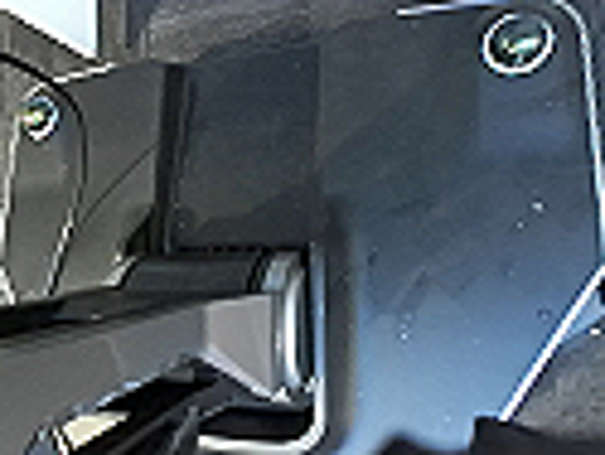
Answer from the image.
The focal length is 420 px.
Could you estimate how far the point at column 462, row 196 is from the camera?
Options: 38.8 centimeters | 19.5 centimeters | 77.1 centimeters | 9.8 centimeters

38.8 centimeters

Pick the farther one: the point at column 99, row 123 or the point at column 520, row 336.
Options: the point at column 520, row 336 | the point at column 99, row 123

the point at column 99, row 123

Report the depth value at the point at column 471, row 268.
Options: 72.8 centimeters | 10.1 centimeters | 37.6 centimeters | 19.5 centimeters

37.6 centimeters

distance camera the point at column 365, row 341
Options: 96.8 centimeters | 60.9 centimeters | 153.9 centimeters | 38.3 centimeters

38.3 centimeters

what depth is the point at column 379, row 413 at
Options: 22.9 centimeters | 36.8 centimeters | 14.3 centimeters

36.8 centimeters

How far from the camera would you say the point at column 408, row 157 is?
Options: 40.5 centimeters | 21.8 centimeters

40.5 centimeters

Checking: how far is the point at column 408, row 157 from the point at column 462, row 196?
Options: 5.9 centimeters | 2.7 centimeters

5.9 centimeters

